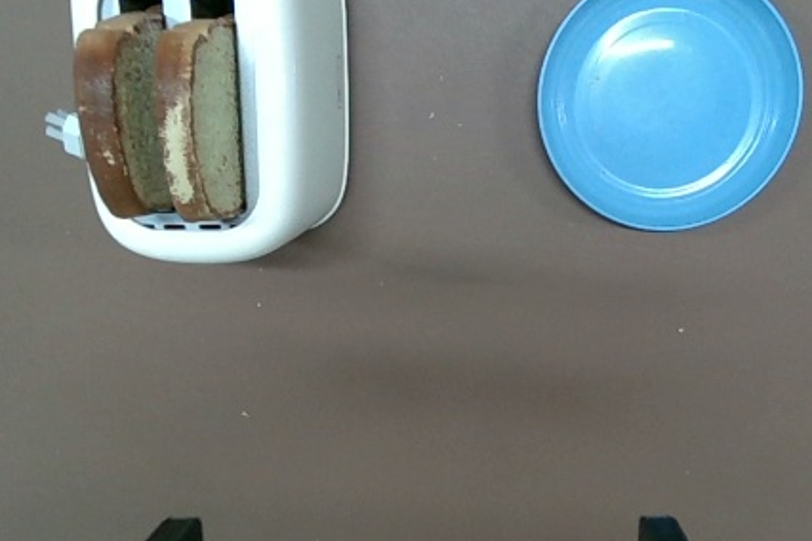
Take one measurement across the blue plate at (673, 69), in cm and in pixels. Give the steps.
Real span ~ 19.6 cm
Edge pixels: (540, 96), (801, 96)
Span in the image = 801 - 540 = 261 px
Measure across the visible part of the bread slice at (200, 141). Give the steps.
Real span ~ 10.3 cm
Edge pixels: (193, 22), (205, 219)
Span in the image = sqrt((205 - 193)**2 + (219 - 22)**2) = 197 px
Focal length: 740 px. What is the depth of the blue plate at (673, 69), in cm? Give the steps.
Distance from the camera = focal length * real span / span in the image = 740 * 19.6 / 261 = 55.6 cm
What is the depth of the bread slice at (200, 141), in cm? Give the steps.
Distance from the camera = focal length * real span / span in the image = 740 * 10.3 / 197 = 38.7 cm
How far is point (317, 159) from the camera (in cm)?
48.4
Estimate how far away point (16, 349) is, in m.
0.636
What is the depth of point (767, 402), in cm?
62.6
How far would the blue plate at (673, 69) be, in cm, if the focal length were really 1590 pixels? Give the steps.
Distance from the camera = focal length * real span / span in the image = 1590 * 19.6 / 261 = 119.4 cm
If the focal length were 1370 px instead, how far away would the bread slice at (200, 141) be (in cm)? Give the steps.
Distance from the camera = focal length * real span / span in the image = 1370 * 10.3 / 197 = 71.6 cm
